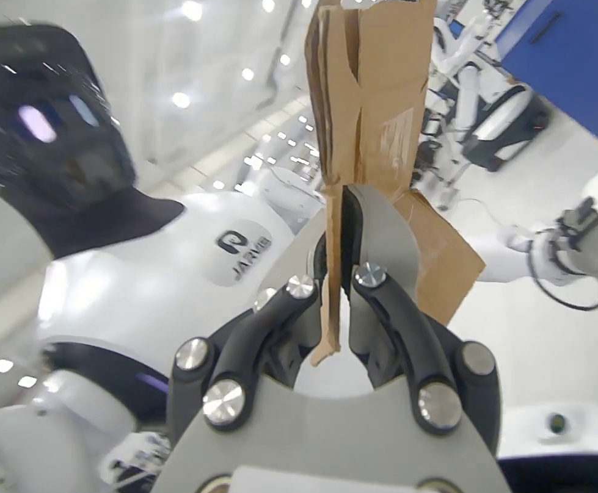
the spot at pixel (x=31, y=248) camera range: 4.44 m
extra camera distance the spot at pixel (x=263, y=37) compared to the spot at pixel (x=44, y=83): 5.14 m
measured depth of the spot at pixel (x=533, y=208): 1.67 m
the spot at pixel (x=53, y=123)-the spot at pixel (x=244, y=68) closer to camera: the spot at pixel (x=53, y=123)
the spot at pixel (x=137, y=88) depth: 4.58 m
